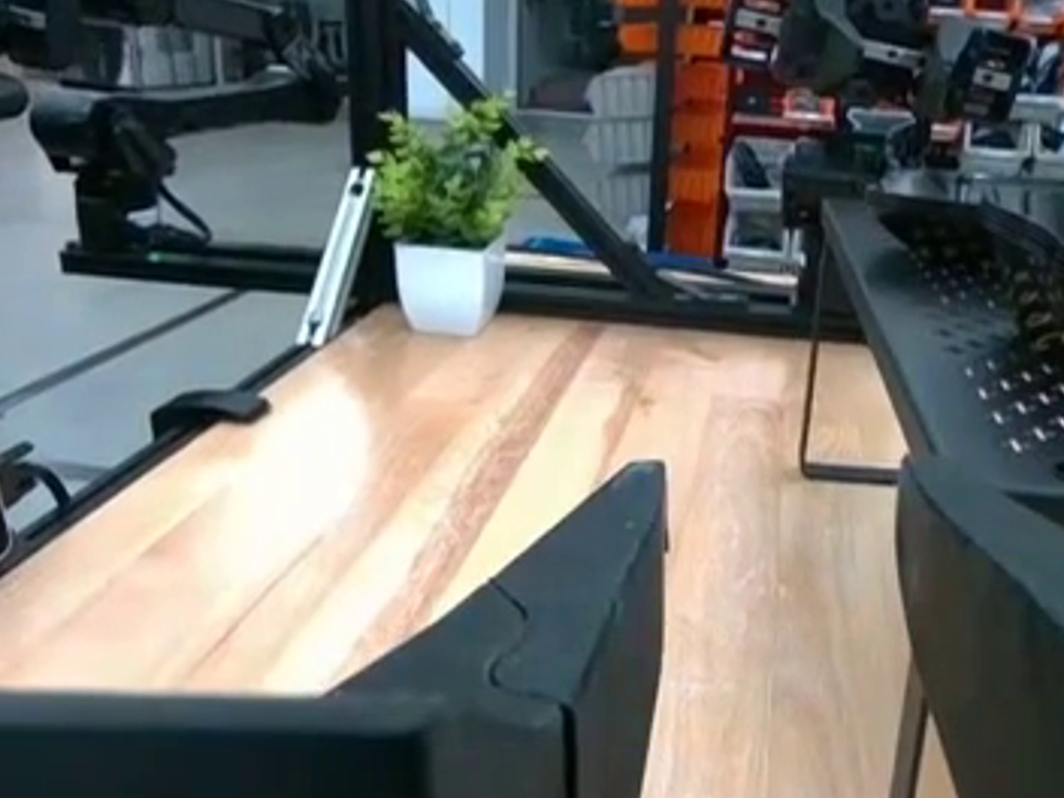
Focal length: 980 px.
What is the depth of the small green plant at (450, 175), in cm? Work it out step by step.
True size ≈ 10.1 cm
Opposite edges: (376, 175), (521, 175)
Size in the image = 521 - 376 = 145 px
Distance from the camera = focal length · true size / size in the image = 980 · 10.1 / 145 = 68.3 cm
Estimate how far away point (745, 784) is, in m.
0.324
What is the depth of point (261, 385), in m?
0.605
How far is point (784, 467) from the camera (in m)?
0.543
